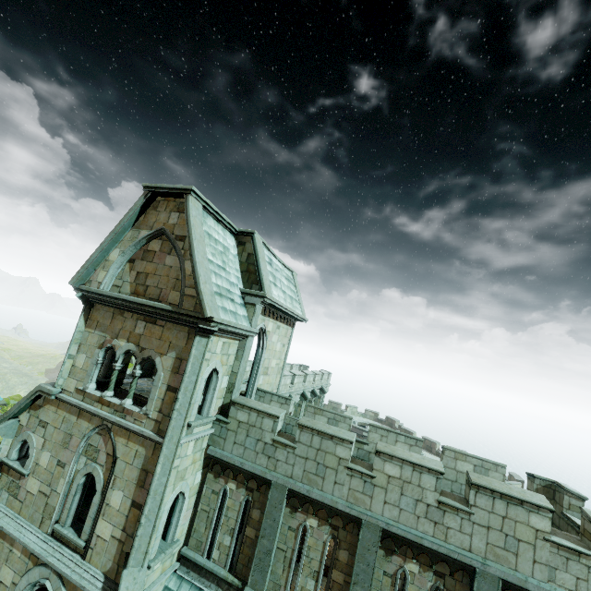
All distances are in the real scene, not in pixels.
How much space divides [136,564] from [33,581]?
3.84 m

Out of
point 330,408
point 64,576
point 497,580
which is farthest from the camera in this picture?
point 330,408

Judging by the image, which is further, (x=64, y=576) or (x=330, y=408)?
(x=330, y=408)

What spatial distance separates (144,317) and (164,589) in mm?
9673

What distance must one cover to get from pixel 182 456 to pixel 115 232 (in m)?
8.75

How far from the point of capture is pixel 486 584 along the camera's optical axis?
26.9 ft

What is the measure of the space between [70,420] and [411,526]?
12.3 m

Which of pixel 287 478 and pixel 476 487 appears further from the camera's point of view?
pixel 287 478

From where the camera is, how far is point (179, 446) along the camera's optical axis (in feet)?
32.8

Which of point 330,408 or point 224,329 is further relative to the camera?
point 330,408

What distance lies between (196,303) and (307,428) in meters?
5.91

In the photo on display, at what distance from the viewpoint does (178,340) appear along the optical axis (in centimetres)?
1038

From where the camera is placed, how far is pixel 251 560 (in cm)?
1032

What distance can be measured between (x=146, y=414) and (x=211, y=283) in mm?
4906

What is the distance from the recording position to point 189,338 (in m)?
10.3

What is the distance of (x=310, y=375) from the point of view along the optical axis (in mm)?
25016

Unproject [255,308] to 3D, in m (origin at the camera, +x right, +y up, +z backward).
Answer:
(-1.72, -0.57, -12.67)

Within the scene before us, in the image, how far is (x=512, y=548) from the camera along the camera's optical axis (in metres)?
8.23

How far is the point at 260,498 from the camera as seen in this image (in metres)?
10.7

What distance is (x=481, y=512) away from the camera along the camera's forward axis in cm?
861

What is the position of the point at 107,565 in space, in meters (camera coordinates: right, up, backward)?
(-5.85, -8.41, -9.20)

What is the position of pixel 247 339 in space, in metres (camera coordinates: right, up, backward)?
(-2.01, -1.85, -12.46)

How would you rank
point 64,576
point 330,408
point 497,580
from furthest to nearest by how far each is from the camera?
point 330,408 → point 64,576 → point 497,580
